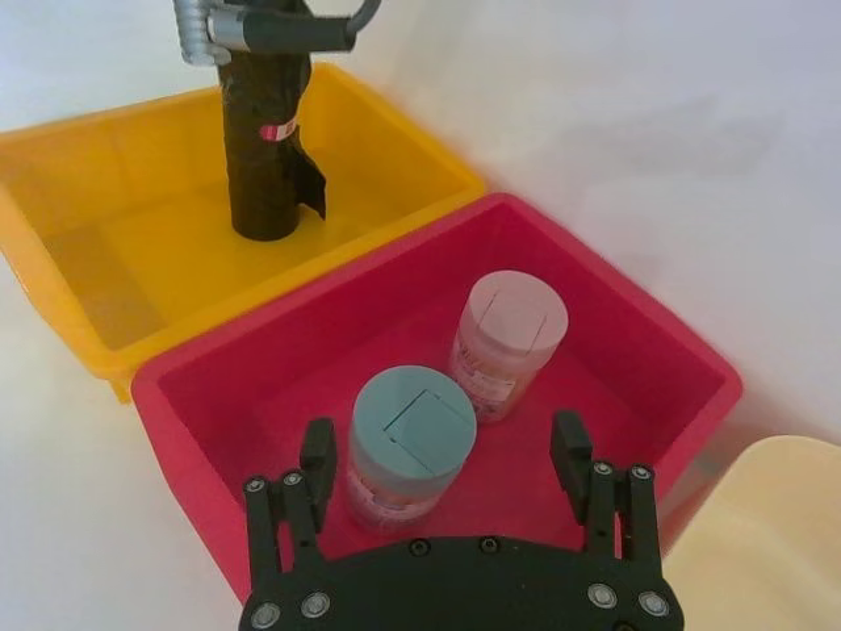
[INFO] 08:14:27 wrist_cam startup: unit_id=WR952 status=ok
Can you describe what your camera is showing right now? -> Your black gripper is over a red bin holding two lidded containers, next to a yellow bin with a black cylindrical object in or above it, and part of a cream-coloured container shows at the right, all on a white surface.
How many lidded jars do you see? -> I see two lidded jars.
Determine the physical width of the blue-lidded jar at 411,422. Answer in a sentence. -> The width of the blue-lidded jar at 411,422 is 48 mm.
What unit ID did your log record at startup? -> The log recorded the unit ID WR952.
